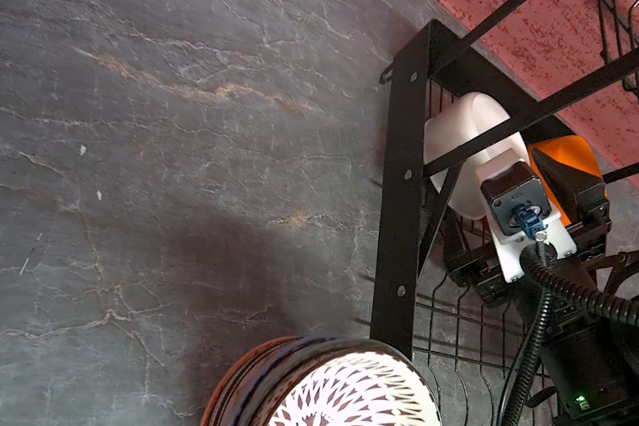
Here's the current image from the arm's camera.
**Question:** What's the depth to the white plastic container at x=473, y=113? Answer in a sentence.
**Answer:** I'd estimate 0.352 metres.

